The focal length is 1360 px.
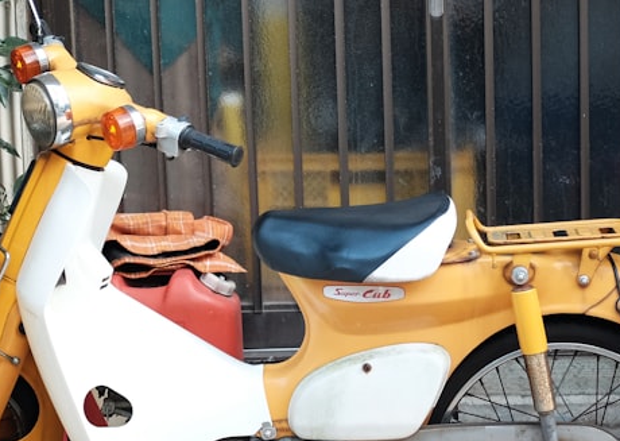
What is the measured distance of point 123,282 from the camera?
14.8ft

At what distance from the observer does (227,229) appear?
4.92 m

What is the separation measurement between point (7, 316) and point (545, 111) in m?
2.25

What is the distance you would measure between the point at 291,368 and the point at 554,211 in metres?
1.56

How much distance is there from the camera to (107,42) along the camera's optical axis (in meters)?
5.22

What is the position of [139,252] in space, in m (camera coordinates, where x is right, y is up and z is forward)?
(-0.59, -0.11, 4.65)

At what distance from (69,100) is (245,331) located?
1688 millimetres

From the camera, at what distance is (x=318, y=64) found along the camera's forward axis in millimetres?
5206

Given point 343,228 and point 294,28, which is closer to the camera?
point 343,228

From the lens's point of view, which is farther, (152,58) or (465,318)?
(152,58)

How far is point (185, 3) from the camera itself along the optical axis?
521cm

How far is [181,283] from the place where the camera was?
4556 mm

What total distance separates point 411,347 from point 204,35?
5.63ft

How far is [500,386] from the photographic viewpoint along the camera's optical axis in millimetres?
5103

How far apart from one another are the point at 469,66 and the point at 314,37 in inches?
23.6

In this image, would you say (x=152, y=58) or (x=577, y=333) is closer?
(x=577, y=333)

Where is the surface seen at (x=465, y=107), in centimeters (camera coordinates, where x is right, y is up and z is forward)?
(59, 43, 521)

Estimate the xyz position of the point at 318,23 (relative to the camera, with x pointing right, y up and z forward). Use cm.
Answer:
(3, 75, 519)

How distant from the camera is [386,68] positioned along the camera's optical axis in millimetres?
5161

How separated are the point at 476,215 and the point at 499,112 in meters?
0.40

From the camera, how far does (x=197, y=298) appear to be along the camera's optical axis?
4.53 metres
